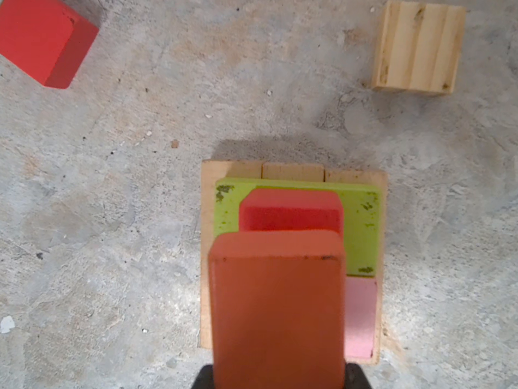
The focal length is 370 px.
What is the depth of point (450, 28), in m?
0.137
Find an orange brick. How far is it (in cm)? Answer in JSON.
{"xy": [280, 322], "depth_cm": 8.0}
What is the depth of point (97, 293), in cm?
17.2
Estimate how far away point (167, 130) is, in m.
0.163
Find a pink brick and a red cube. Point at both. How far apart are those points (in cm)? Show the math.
Pink brick: pixel (362, 316), depth: about 13.4 cm
Red cube: pixel (38, 30), depth: about 14.6 cm
Gap across the image: about 16.3 cm
Depth gap = 14.6 - 13.4 = 1.2 cm
Straight-line distance = sqrt(gap across the image^2 + depth gap^2) = sqrt(16.3^2 + 1.2^2) = 16.3 cm
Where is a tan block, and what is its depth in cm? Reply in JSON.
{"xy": [417, 48], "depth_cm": 13.9}
